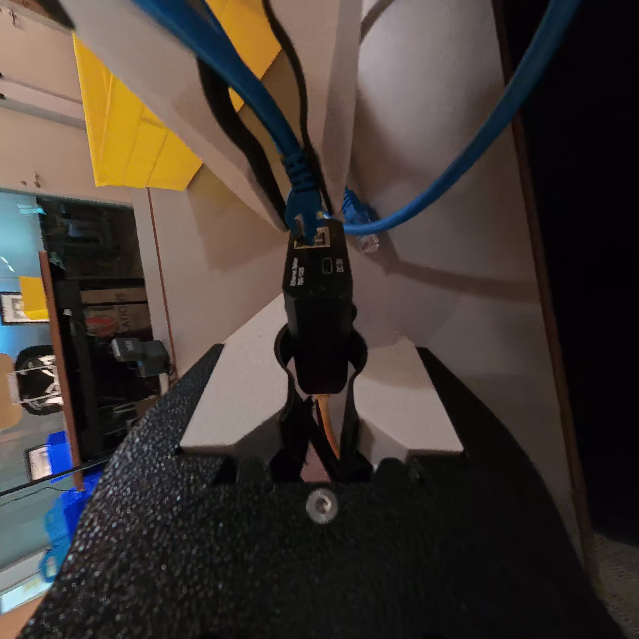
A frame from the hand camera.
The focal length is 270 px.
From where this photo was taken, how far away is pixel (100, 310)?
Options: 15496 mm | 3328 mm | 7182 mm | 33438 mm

3328 mm

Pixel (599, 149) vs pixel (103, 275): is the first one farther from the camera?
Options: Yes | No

No

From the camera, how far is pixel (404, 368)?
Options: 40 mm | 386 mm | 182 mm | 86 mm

86 mm

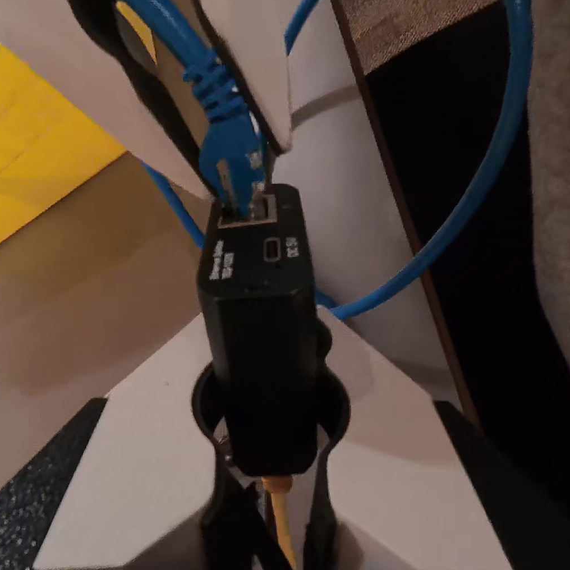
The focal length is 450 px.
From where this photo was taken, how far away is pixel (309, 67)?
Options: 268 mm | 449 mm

268 mm

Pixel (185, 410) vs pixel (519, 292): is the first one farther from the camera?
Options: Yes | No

No

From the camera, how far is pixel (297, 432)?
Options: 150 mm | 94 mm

94 mm

